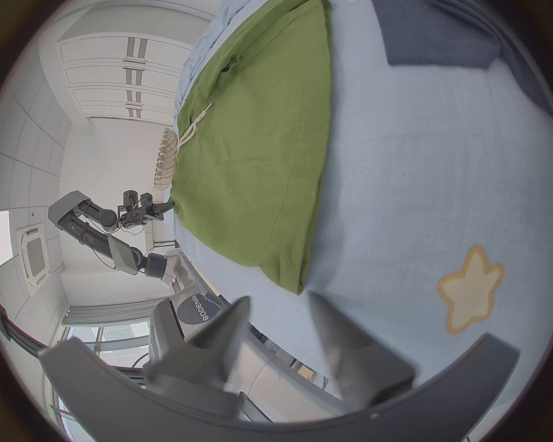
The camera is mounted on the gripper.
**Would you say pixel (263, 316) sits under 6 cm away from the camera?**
No

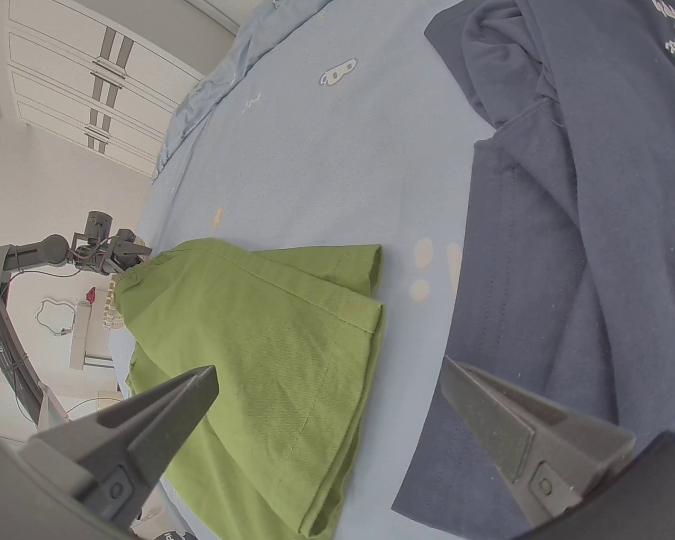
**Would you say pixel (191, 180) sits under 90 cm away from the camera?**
Yes

